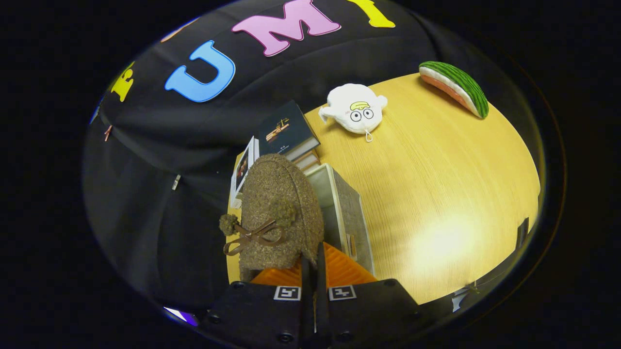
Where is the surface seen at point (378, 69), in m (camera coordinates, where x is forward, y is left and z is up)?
(0.529, -0.303, 0.613)

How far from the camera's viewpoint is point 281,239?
0.113 m

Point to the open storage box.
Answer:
(347, 213)

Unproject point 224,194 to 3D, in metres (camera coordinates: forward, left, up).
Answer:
(1.033, 0.666, -0.117)

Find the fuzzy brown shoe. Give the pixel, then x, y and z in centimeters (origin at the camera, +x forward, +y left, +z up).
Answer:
(279,208), at (12.6, 2.9, -2.6)

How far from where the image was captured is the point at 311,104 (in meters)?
0.685

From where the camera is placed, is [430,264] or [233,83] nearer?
[430,264]

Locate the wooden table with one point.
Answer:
(437,194)

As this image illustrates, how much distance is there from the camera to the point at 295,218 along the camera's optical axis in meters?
0.126

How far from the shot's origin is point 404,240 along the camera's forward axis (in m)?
0.271

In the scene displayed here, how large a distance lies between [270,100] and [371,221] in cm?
69.2

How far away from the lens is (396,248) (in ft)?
0.891

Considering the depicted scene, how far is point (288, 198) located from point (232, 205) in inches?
21.88

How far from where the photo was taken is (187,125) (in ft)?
1.926

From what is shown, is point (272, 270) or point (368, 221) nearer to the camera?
point (272, 270)

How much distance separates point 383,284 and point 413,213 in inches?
11.07

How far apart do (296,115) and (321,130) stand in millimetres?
137

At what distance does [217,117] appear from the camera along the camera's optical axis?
625 mm

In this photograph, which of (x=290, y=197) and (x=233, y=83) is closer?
(x=290, y=197)

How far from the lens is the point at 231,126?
693 mm
